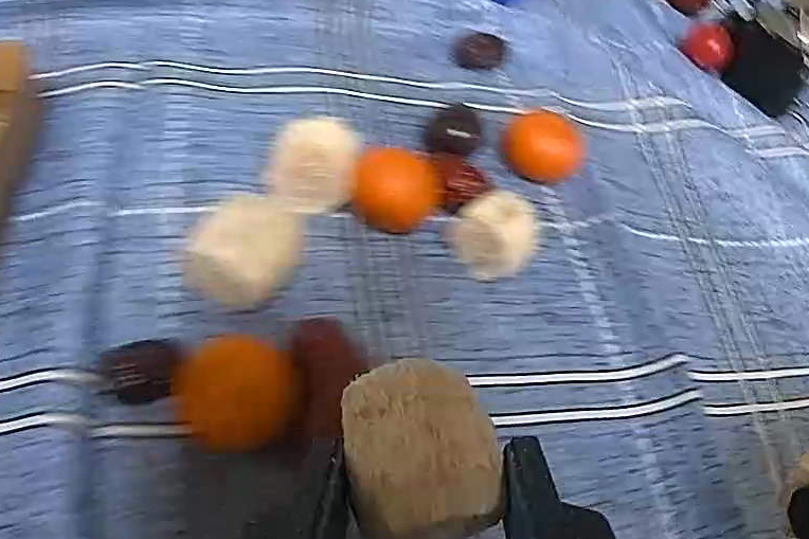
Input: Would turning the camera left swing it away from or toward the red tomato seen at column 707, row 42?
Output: Away from
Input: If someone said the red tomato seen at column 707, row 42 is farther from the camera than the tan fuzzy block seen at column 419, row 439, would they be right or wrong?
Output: Right
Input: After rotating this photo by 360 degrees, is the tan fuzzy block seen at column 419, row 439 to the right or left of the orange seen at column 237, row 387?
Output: Right
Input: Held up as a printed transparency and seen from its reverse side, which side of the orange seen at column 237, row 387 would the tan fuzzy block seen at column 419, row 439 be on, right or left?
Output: Left
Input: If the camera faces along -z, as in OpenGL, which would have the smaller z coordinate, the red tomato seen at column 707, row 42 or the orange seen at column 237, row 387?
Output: The red tomato
